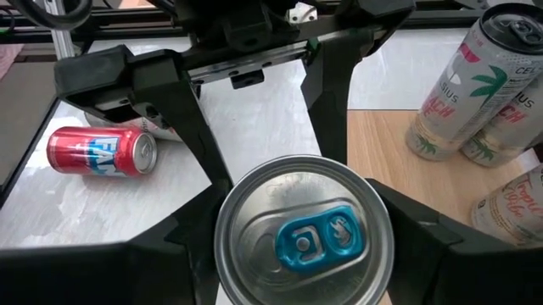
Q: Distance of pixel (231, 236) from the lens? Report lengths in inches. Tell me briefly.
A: Pixel (231, 236) is at a depth of 3.3in.
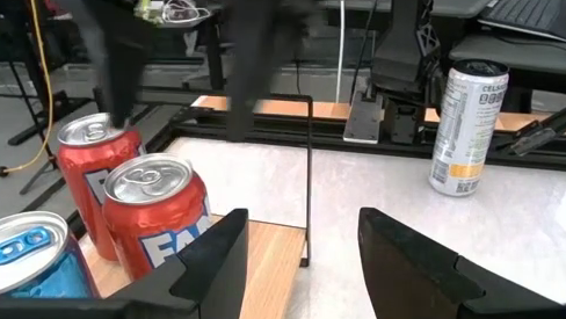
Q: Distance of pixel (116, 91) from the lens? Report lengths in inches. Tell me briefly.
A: Pixel (116, 91) is at a depth of 8.2in.
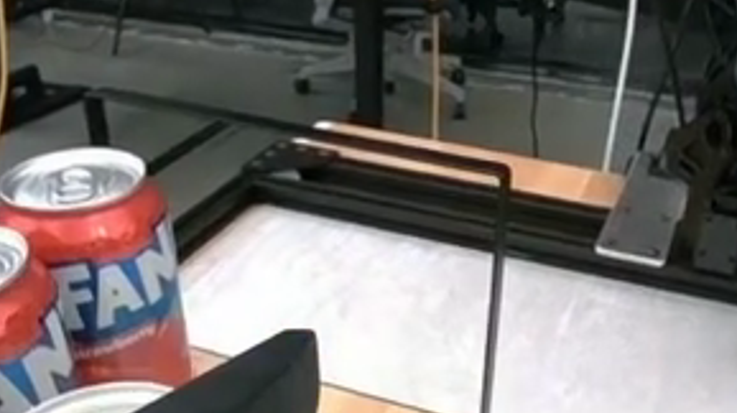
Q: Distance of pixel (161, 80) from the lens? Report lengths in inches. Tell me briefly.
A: Pixel (161, 80) is at a depth of 122.6in.
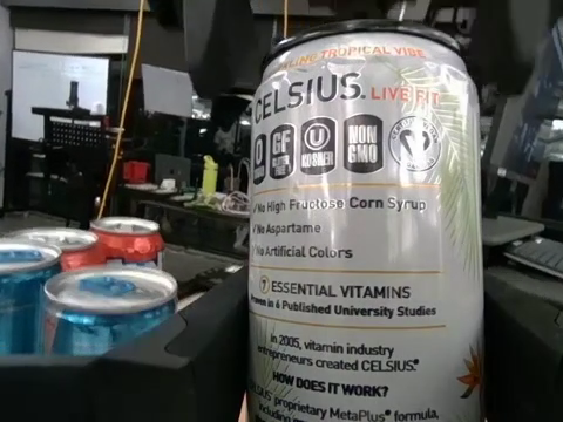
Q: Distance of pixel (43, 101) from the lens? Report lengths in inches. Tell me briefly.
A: Pixel (43, 101) is at a depth of 136.1in.
